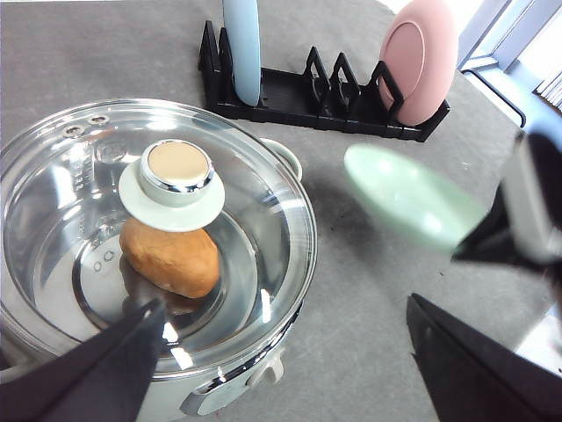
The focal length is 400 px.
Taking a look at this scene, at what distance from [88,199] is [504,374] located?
36.0 cm

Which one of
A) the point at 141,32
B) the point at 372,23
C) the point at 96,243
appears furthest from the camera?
the point at 372,23

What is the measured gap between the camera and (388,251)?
0.554 metres

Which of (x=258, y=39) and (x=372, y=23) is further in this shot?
(x=372, y=23)

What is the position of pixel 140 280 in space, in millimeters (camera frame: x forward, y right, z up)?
(375, -142, -66)

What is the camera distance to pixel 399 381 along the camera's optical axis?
1.452 feet

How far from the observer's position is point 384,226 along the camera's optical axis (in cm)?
58.1

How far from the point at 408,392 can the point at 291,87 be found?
498 mm

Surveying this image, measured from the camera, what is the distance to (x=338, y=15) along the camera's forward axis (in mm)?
960

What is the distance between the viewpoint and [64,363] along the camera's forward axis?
85mm

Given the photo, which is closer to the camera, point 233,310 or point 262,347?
point 262,347

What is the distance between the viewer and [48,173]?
31.4 cm

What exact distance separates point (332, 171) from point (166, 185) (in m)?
0.391

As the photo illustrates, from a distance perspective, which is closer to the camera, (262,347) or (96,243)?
(262,347)

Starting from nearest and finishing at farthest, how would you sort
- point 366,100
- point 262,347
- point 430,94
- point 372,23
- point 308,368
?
point 262,347 < point 308,368 < point 430,94 < point 366,100 < point 372,23

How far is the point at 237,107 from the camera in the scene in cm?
59.3

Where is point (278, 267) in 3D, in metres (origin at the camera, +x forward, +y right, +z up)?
(0.354, -0.012, -0.051)

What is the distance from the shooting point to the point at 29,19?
0.594m

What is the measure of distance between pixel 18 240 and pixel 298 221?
0.211 m

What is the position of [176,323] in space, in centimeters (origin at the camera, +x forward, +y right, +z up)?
(36.4, -10.6, -10.3)

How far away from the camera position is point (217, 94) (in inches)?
22.51

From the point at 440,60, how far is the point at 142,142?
44.3 cm

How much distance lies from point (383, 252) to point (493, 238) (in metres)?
0.196
